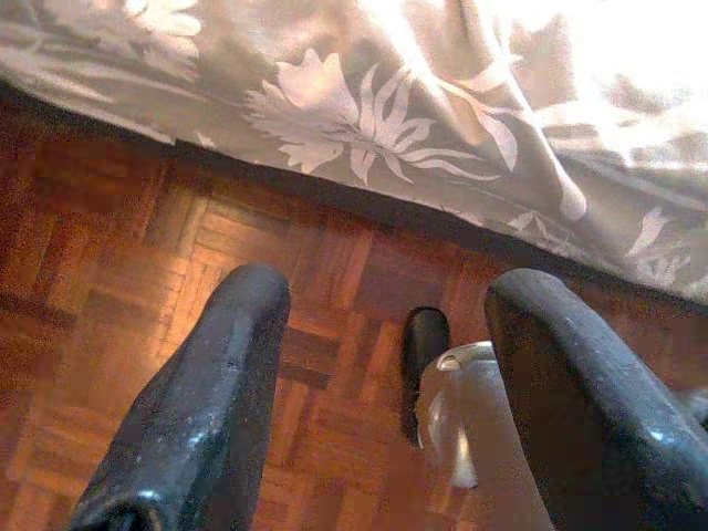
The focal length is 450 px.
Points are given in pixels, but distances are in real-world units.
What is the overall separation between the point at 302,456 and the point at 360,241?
0.332 m

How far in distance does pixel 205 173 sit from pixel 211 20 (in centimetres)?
42.0

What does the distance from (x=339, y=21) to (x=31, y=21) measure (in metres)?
0.226

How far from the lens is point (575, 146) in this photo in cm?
28.5

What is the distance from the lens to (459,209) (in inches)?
16.48

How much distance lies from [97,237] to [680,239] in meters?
0.710

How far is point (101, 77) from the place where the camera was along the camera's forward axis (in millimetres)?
367

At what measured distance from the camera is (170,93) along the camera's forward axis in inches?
14.07

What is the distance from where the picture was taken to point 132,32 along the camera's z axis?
285 mm

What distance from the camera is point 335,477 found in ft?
2.187

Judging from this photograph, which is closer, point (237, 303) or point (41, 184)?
point (237, 303)

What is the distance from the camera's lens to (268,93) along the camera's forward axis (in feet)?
0.996

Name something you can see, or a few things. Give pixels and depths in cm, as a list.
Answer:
- parquet floor (123,277): 65.8 cm

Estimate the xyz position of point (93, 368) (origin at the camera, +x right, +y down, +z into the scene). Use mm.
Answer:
(-381, 152, 652)

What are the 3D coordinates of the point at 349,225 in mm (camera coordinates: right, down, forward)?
(-8, -61, 678)

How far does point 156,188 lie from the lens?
0.665 meters

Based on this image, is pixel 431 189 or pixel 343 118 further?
pixel 431 189

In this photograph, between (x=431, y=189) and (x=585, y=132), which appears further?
(x=431, y=189)
